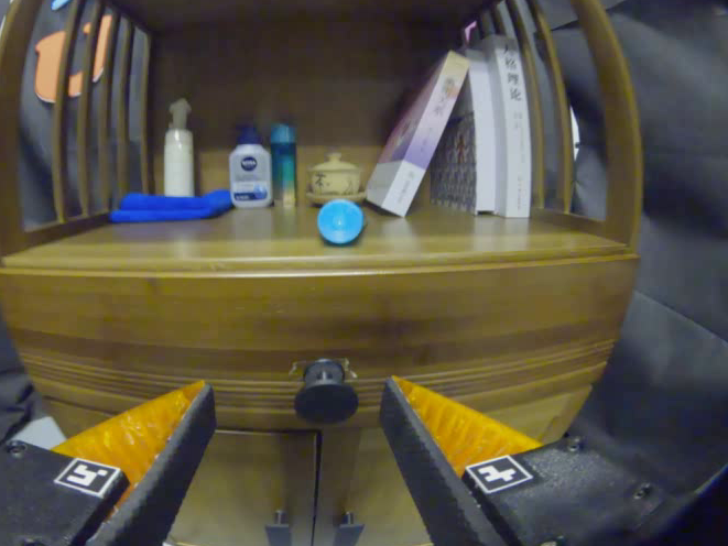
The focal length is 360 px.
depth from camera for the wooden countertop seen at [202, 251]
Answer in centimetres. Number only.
22

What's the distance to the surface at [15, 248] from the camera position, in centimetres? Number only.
18

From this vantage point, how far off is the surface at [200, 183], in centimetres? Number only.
49

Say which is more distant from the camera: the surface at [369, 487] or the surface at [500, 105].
surface at [500, 105]

